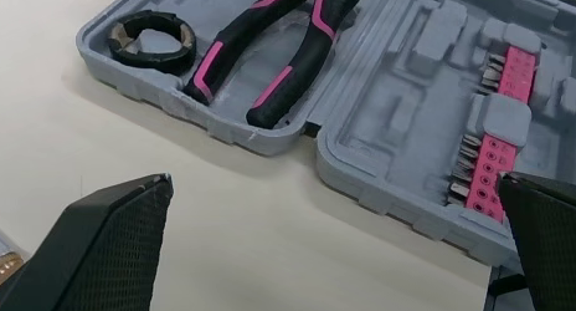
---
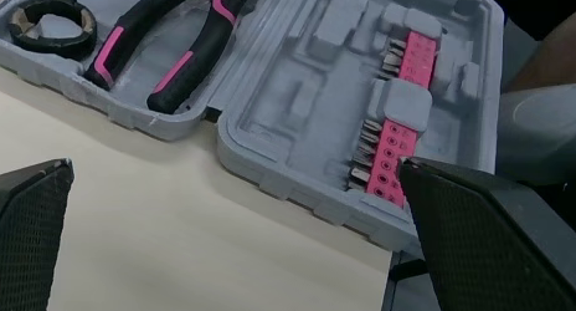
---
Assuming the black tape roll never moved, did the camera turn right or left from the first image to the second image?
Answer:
right
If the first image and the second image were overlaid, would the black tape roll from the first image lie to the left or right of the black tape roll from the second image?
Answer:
right
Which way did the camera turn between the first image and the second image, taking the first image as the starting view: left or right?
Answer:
right
